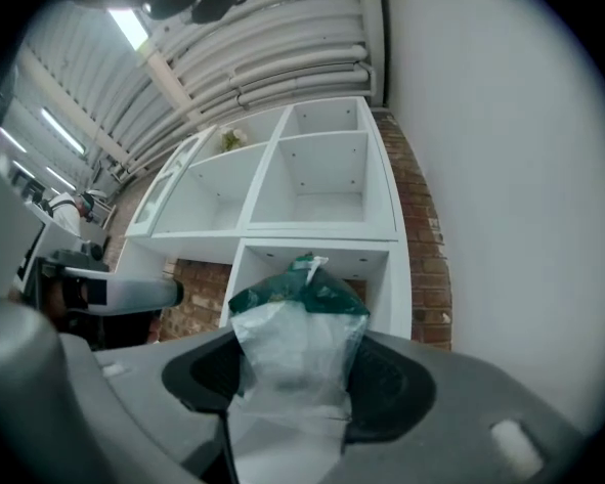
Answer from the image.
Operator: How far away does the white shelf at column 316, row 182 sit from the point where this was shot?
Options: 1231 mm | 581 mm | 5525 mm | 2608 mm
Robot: 581 mm
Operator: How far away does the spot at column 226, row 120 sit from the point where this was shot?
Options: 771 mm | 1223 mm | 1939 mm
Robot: 1223 mm
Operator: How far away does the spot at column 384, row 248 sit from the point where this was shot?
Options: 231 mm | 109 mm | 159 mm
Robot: 231 mm
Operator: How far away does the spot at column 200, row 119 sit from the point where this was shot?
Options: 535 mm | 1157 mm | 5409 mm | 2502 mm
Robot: 1157 mm
